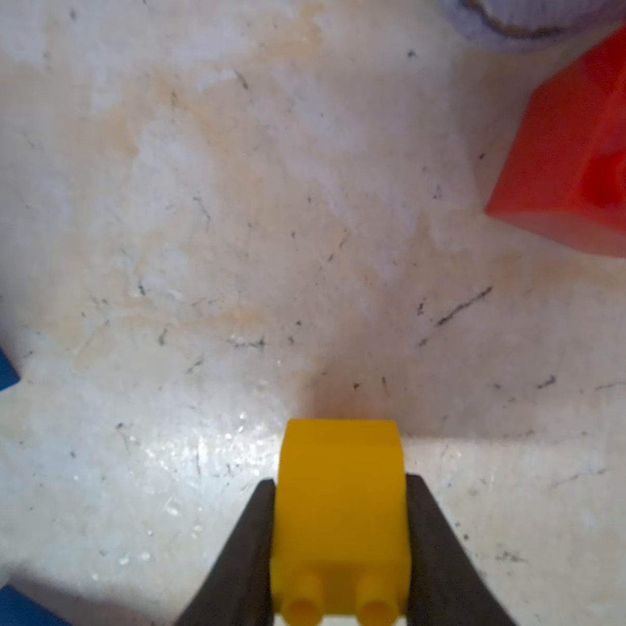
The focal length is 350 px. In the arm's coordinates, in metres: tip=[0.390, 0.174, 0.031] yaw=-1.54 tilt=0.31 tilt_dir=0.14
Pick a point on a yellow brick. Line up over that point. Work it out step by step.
Yellow brick: at (341, 504)
Where the gripper would land: (338, 507)
Offset right in the image ≈ 0.001 m
Offset up in the image ≈ 0.009 m
Image right, in the arm's axes = (cos(yaw), sin(yaw)) = (cos(-1.54), sin(-1.54)) = (0.031, -1.000)
Image up, in the arm's axes = (-sin(yaw), cos(yaw)) = (1.000, 0.031)
Move = offset right × image right + offset up × image up = 0.001 × (0.031, -1.000) + 0.009 × (1.000, 0.031) = (0.009, -0.001) m
New position = tip + move = (0.390, 0.174) + (0.009, -0.001) = (0.399, 0.173) m
Distance to move = √(0.009² + (-0.001)²) = 0.009 m
Already lined up (within 0.02 m)? 0.009 < 0.02, so yes
